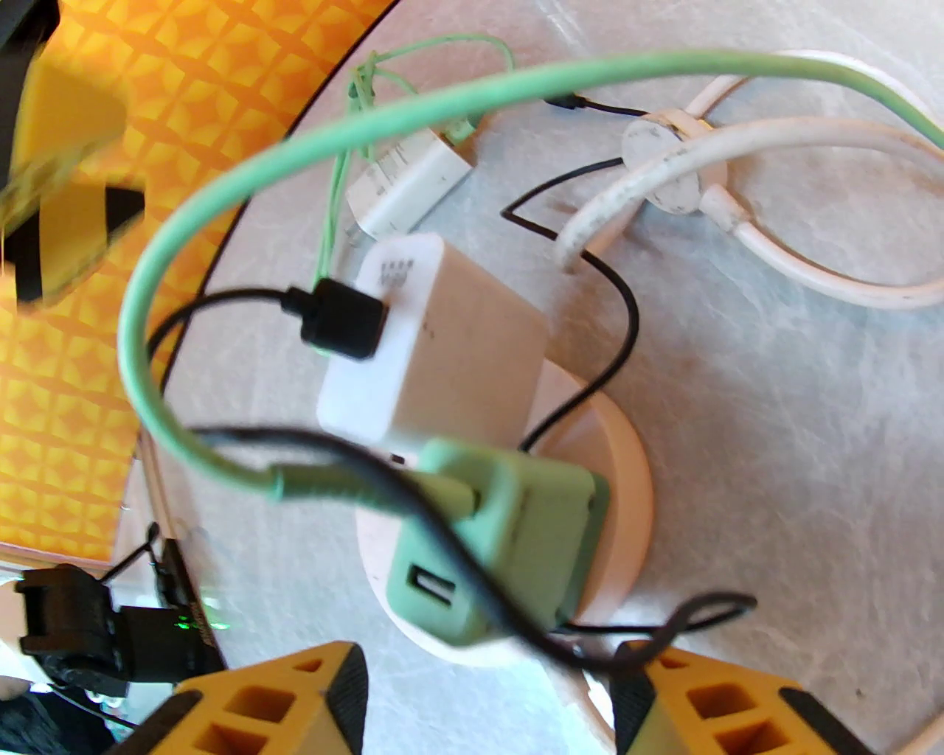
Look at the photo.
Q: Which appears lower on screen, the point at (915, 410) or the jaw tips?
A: the jaw tips
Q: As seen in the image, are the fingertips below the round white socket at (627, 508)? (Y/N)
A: Y
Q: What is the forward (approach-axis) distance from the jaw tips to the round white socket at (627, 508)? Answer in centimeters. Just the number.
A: 4.5
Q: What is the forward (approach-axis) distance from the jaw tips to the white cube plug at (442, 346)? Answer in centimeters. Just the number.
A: 4.5
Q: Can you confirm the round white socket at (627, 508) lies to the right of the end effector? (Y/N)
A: Y
